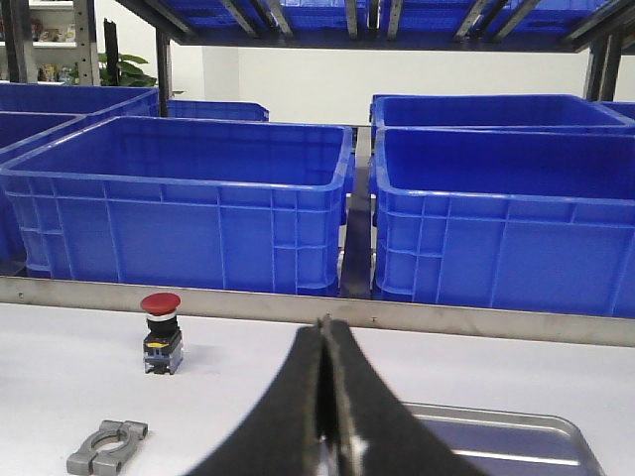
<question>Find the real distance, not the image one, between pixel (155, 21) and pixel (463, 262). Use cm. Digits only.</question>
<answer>200.8</answer>
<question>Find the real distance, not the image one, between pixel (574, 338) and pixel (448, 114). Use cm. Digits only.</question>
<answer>63.6</answer>
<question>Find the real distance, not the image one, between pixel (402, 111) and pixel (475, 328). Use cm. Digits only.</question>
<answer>63.1</answer>
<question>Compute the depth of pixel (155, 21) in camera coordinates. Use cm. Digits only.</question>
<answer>212.6</answer>
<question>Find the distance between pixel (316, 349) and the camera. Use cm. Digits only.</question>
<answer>9.8</answer>
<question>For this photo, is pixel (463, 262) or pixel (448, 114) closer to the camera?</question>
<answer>pixel (463, 262)</answer>
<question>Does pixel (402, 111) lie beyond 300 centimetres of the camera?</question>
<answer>no</answer>
